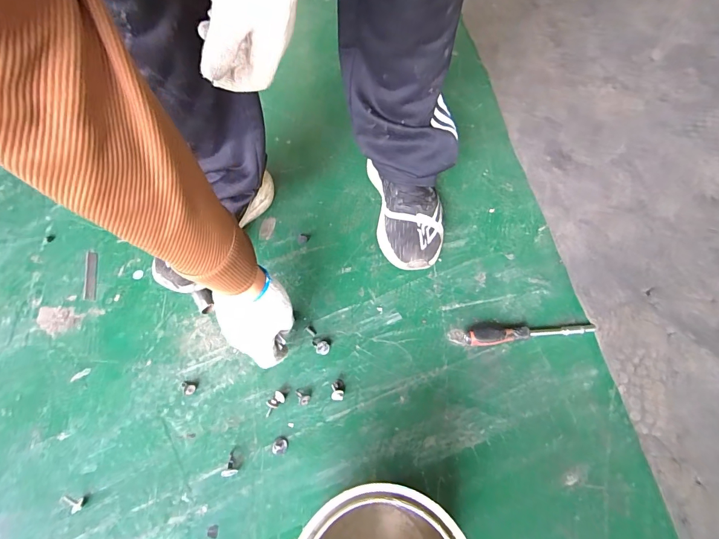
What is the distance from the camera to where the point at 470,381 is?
1.699 feet

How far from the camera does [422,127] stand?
0.550m

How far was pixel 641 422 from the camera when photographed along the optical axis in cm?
47.2

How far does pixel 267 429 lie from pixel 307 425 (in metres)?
0.053

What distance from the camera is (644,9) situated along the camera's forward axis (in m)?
0.957

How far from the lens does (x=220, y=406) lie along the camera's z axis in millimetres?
514

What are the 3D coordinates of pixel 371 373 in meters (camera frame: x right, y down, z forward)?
(0.017, 0.148, 0.530)

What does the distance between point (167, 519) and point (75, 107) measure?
46.7cm

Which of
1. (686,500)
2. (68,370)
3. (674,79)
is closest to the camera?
(686,500)

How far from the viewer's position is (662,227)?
61.6 centimetres

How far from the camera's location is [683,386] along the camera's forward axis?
0.489m

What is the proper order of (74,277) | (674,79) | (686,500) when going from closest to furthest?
1. (686,500)
2. (74,277)
3. (674,79)

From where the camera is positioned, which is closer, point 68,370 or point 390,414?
point 390,414

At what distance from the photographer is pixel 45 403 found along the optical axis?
53.1 cm

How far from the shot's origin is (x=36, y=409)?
1.730 feet

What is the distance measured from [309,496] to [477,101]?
2.602 feet

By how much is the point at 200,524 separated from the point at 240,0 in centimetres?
55.7

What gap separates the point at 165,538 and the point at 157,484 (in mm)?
61

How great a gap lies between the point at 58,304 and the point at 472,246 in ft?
2.269

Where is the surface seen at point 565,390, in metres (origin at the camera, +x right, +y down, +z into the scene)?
(0.281, 0.165, 0.508)

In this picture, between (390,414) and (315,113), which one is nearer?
(390,414)

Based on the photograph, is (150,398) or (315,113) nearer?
(150,398)

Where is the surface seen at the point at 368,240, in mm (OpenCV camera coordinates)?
(16, -50, 642)
